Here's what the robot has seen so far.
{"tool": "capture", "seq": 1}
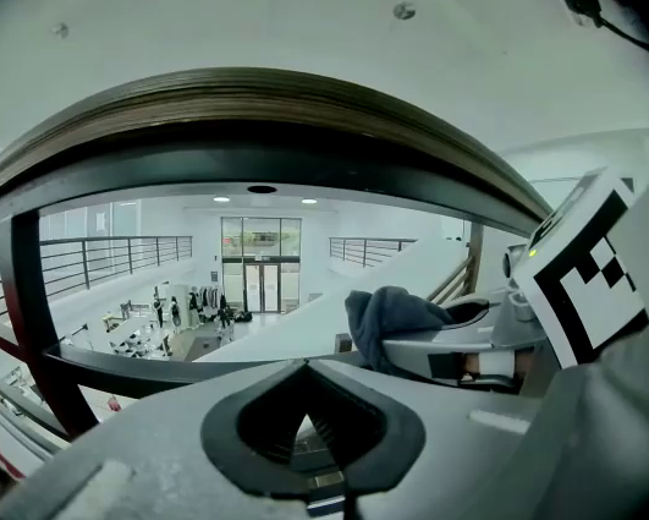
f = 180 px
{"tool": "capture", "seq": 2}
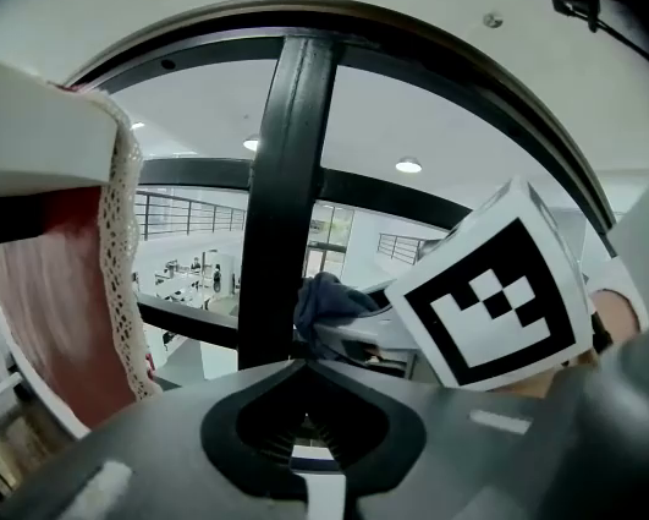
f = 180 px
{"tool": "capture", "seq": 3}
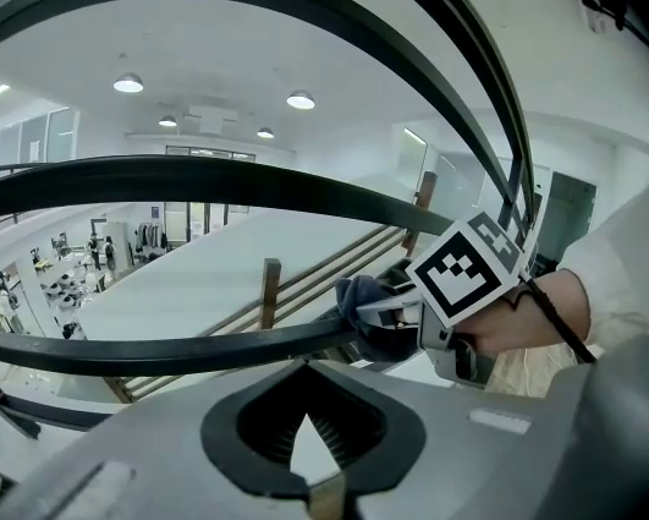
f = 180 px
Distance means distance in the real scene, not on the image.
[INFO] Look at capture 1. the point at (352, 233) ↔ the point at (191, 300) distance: 7.01 m.
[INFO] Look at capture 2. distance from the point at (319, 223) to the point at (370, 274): 3.20 m.
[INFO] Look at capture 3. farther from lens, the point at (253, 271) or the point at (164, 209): The point at (164, 209).
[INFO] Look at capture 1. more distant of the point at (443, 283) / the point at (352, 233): The point at (352, 233).
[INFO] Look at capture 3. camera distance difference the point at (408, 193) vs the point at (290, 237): 0.57 m.
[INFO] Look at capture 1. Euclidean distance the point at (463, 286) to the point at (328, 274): 6.29 m.
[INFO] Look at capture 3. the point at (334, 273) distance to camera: 2.12 m.
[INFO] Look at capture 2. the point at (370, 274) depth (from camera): 8.16 m.
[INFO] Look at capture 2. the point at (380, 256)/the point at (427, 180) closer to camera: The point at (427, 180).
